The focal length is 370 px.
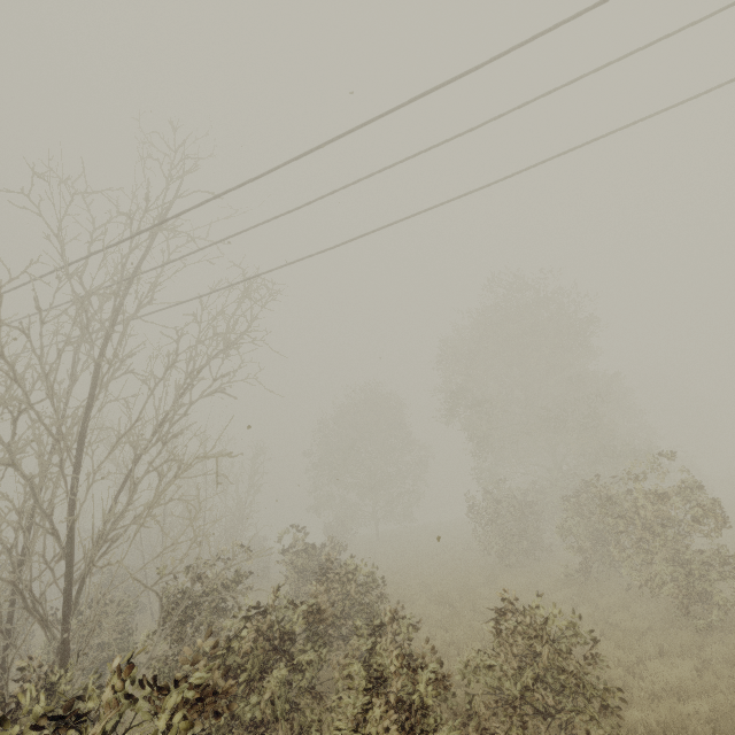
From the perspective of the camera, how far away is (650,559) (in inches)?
391

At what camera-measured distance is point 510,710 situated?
280 inches

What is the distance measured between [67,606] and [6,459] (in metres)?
3.25

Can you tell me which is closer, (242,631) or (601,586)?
(242,631)

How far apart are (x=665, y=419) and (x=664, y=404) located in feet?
7.38

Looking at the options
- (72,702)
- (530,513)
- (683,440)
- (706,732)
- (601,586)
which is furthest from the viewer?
(683,440)

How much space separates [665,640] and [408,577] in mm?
12149

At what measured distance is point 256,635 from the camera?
663 centimetres

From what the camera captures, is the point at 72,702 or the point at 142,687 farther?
the point at 142,687

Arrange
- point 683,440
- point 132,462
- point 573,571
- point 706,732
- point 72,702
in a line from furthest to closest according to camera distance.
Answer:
point 683,440, point 573,571, point 132,462, point 706,732, point 72,702

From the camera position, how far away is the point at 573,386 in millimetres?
25047

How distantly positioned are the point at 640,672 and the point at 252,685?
312 inches

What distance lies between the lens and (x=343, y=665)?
6566 millimetres

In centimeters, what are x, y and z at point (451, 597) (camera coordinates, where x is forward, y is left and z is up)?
(1476, -339, -925)

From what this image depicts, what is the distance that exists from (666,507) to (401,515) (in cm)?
2931

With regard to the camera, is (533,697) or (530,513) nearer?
(533,697)

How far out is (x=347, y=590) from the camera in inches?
391

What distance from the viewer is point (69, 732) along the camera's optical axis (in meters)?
3.86

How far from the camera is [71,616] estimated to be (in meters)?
7.47
